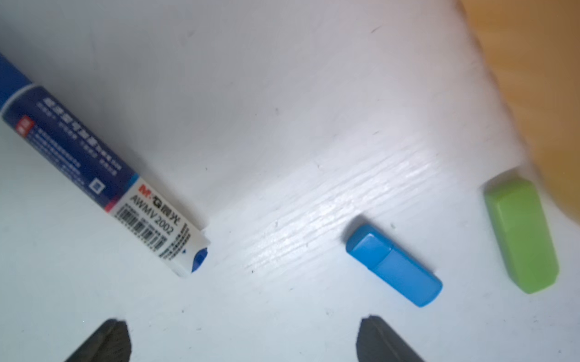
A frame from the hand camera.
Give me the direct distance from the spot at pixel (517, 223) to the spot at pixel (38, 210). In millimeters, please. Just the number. 224
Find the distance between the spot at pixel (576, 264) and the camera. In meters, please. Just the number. 0.183
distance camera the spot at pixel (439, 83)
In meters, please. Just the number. 0.137
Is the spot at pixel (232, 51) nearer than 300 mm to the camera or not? yes
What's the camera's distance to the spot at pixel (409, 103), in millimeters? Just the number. 139
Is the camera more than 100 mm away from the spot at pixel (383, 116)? yes
